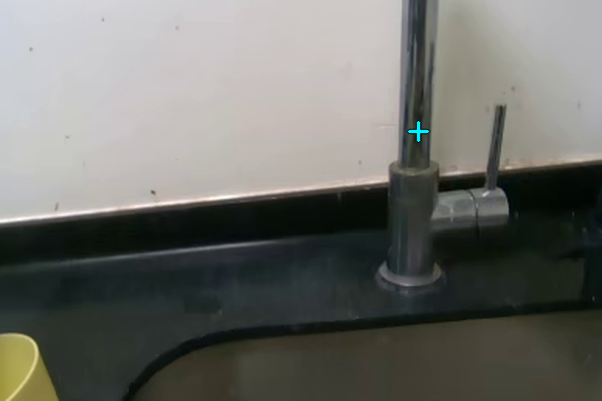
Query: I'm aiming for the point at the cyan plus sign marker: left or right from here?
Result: right
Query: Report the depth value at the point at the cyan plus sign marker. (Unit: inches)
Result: 14.1in
